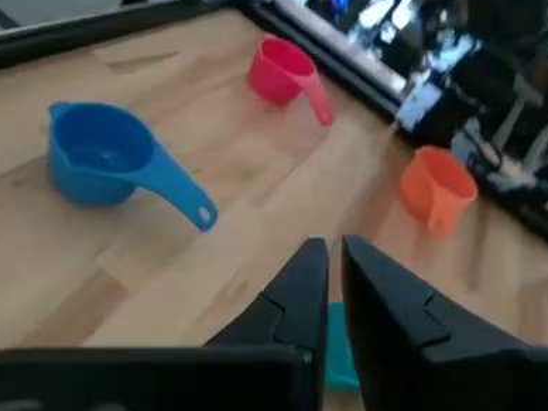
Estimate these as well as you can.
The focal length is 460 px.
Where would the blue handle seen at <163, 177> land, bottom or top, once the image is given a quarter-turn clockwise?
Top.
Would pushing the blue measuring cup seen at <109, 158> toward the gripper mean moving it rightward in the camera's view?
Yes.
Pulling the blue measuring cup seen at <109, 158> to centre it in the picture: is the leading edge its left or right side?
Right.
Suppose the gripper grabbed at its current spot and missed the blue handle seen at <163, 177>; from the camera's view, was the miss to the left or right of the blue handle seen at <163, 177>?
Right.
